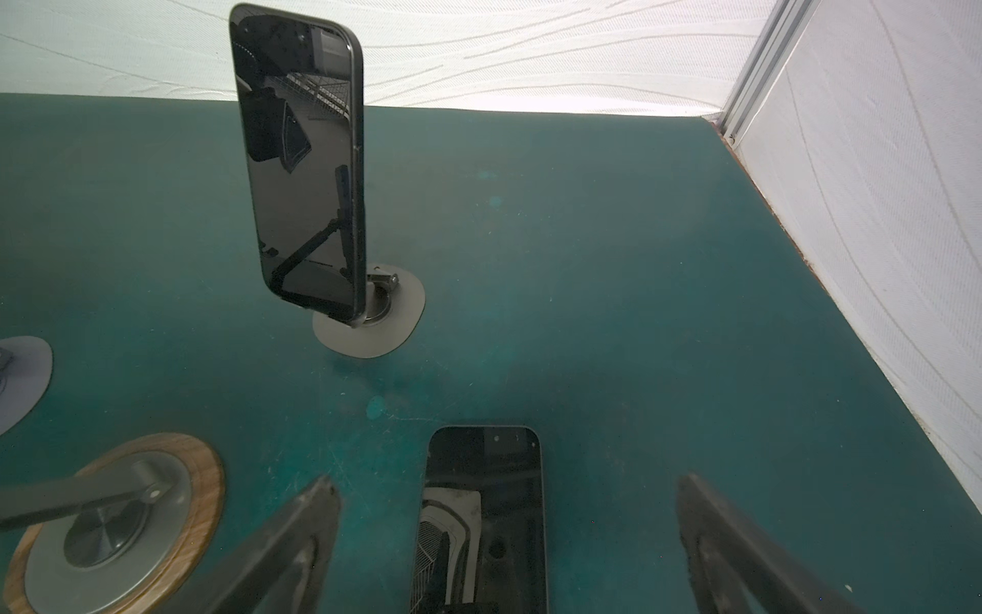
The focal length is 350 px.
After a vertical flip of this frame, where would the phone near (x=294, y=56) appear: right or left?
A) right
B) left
B) left

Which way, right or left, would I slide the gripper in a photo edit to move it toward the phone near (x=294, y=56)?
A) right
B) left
B) left

